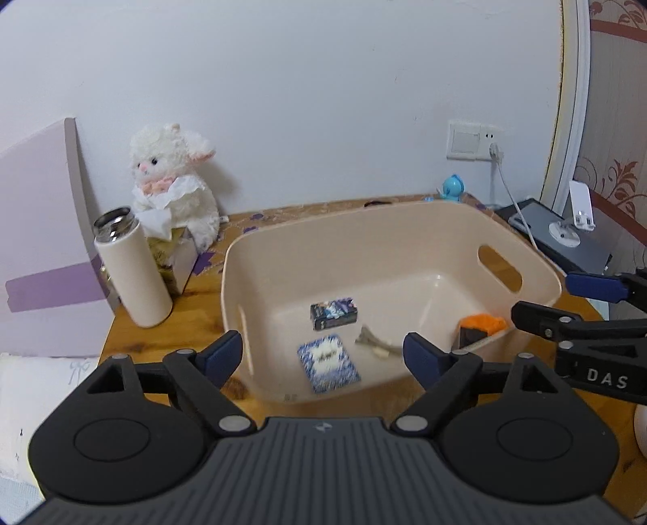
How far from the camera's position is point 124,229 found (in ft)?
0.922

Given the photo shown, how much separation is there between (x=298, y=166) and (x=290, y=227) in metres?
0.302

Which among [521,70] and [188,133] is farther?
[521,70]

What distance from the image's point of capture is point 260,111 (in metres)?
0.496

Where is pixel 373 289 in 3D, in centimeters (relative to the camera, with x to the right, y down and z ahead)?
(6.5, 3.5, 39.5)

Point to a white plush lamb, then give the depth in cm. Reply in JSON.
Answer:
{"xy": [171, 177], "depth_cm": 42.8}

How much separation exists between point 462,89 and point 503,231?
423 millimetres

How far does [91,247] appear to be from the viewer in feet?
1.576

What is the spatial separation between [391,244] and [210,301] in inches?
9.99

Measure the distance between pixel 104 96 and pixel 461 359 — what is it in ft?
2.145

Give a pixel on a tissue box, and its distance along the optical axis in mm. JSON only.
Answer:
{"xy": [173, 259], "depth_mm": 391}

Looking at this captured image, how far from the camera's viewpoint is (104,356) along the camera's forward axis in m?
0.306

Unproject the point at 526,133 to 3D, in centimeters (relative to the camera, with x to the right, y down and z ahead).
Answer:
(53.4, -34.7, 61.4)

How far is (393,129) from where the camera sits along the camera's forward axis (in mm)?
565

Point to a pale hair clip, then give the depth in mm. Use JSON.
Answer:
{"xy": [374, 344], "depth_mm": 323}

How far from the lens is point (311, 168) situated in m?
0.585

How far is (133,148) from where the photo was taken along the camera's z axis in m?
0.391

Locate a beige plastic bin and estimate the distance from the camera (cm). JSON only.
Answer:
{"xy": [259, 259], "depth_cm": 32.0}

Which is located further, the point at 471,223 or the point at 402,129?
the point at 402,129

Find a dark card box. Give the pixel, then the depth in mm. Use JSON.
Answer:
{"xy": [335, 313], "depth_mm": 337}

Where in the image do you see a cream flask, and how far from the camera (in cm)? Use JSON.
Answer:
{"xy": [132, 266], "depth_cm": 30.2}

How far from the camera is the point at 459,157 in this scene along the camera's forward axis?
0.625 m

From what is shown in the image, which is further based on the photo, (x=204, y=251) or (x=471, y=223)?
(x=204, y=251)
